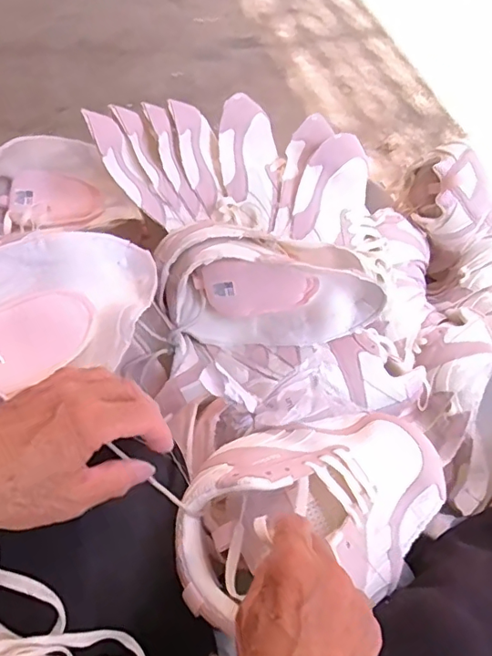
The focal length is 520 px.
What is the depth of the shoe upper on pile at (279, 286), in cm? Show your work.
Edges: (156, 293), (385, 294)
True span ≈ 25.7 cm
Apparent span = sqrt((385 - 156)^2 + (294 - 293)^2) = 229 px
Depth = focal length * true span / apparent span = 520 * 25.7 / 229 = 58.4 cm
